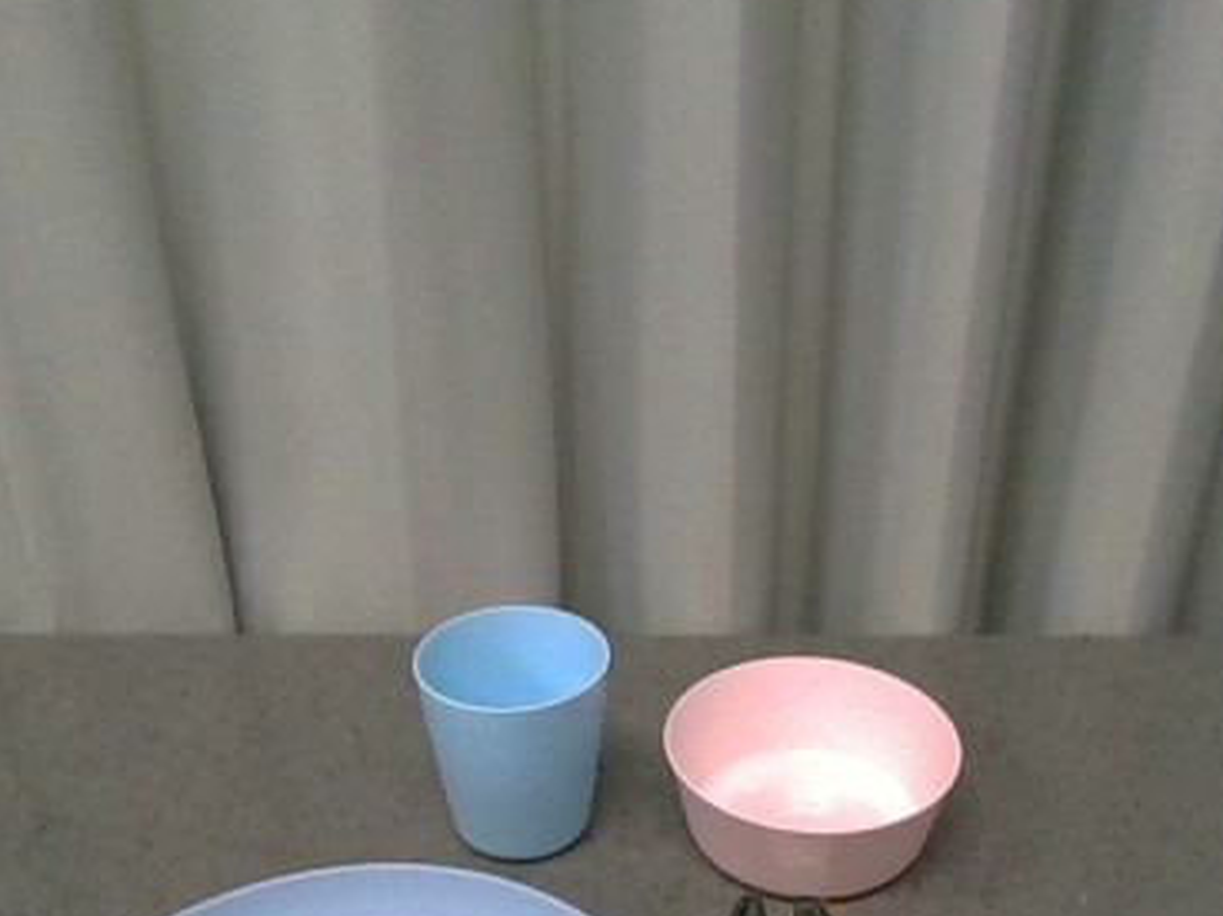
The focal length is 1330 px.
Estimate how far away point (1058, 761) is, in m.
0.597
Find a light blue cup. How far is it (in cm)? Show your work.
Location: (511, 674)
Opposite edges: (511, 607), (511, 857)
Span in pixels = 857 - 607 = 250 px
Real span ≈ 10.3 cm
Depth = focal length · real span / span in pixels = 1330 · 10.3 / 250 = 54.8 cm
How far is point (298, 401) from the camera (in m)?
0.631
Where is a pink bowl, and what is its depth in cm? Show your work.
Location: (814, 764)
Opposite edges: (678, 777), (954, 777)
Span in pixels = 954 - 678 = 276 px
Real span ≈ 11.3 cm
Depth = focal length · real span / span in pixels = 1330 · 11.3 / 276 = 54.5 cm
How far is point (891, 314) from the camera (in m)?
0.629
